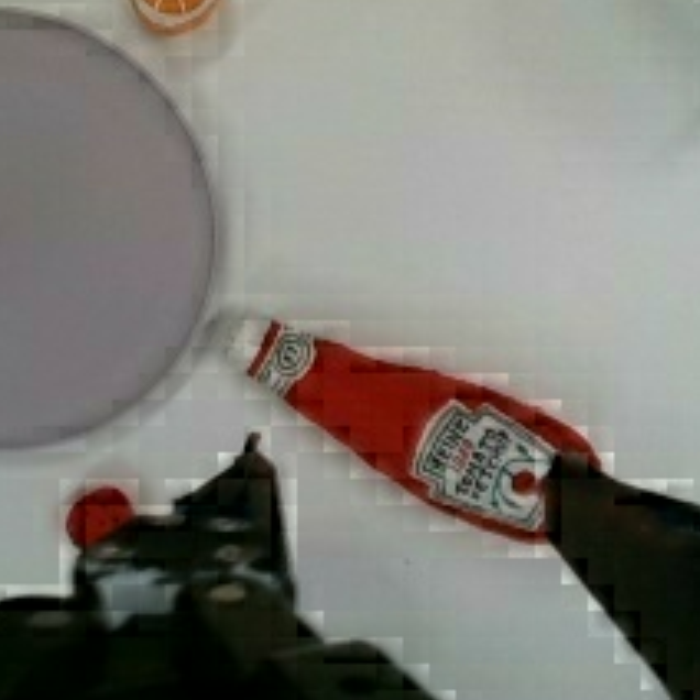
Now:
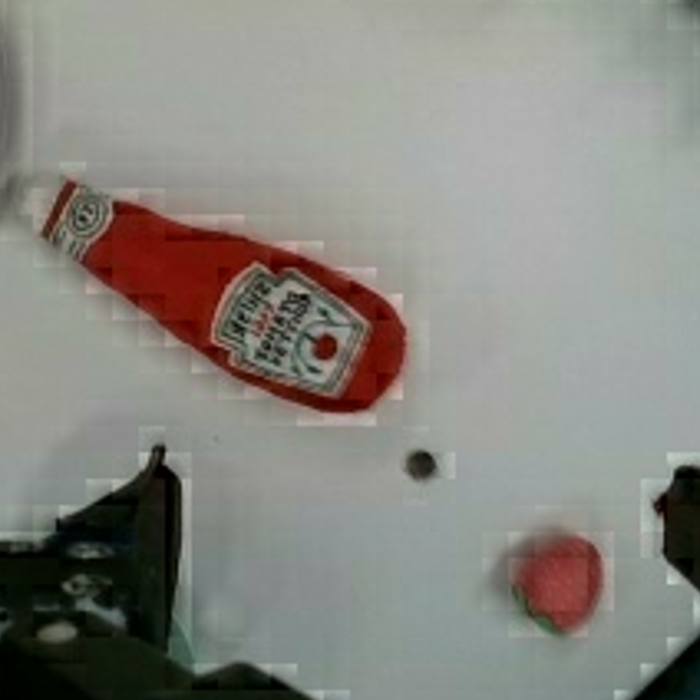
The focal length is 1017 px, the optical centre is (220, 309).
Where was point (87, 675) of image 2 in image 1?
on the gripper
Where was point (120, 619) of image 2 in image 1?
on the gripper
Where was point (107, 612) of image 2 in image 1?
on the gripper
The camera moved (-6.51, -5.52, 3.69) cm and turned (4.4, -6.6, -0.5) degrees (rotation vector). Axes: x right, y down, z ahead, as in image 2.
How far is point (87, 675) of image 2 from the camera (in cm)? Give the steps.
Same point in image 1: it moves with the camera, so can't triangulate
Estimated depth ≈ 9.3 cm
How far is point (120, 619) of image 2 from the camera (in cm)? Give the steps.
Same point in image 1: it moves with the camera, so can't triangulate
Estimated depth ≈ 10.8 cm
